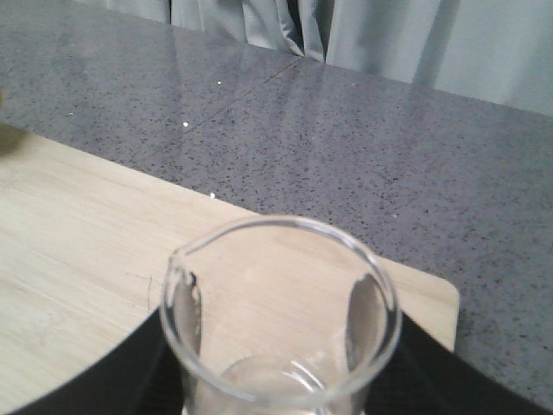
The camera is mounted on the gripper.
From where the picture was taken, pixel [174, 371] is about nine centimetres away.
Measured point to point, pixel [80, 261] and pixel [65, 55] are thirty-four centimetres apart.
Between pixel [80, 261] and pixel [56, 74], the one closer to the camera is pixel [80, 261].
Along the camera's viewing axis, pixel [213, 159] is thirty-one centimetres out.
